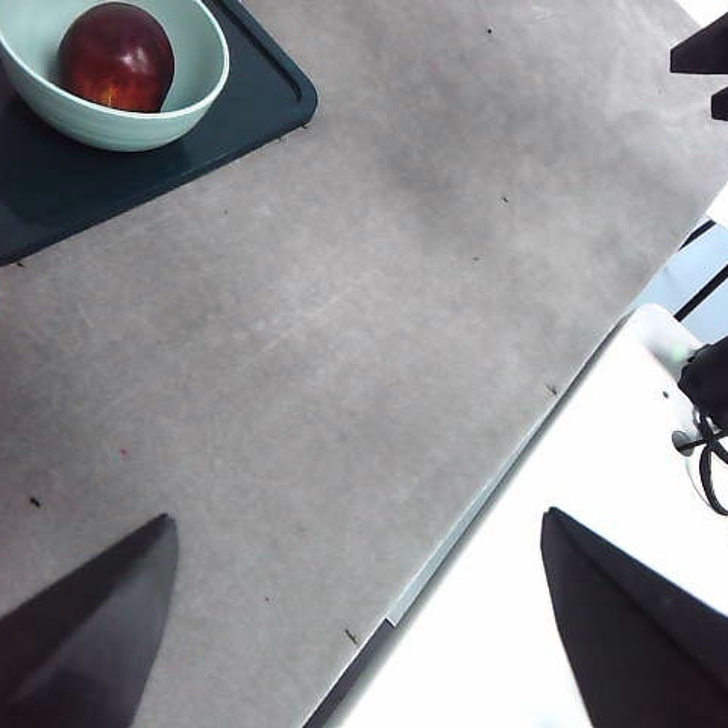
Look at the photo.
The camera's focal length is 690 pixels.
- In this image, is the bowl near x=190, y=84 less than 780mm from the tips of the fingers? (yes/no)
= Yes
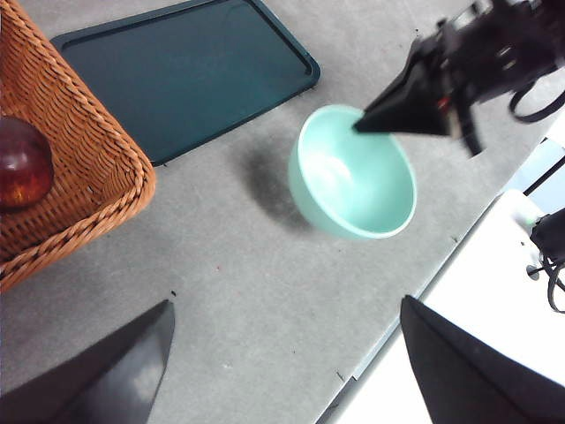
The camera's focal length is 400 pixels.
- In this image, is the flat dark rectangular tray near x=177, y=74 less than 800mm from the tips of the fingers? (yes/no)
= Yes
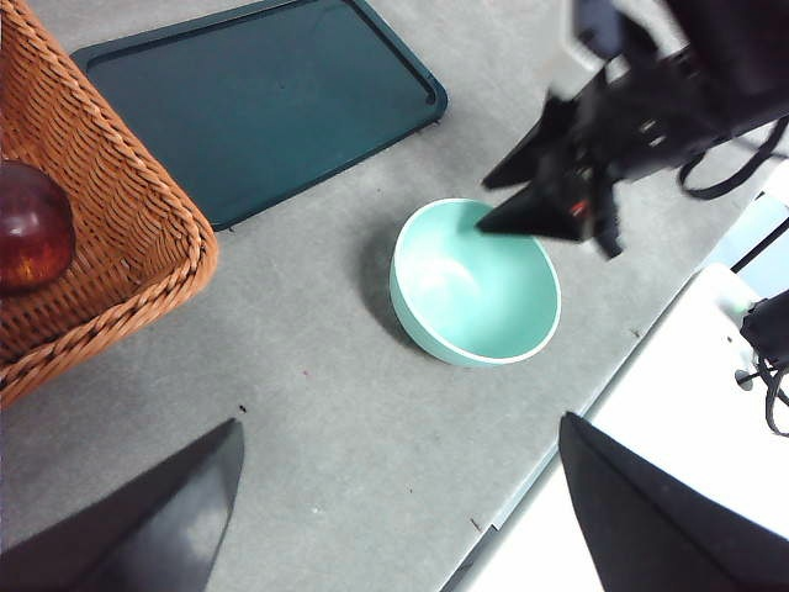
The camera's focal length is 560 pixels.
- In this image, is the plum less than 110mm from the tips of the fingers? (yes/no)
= No
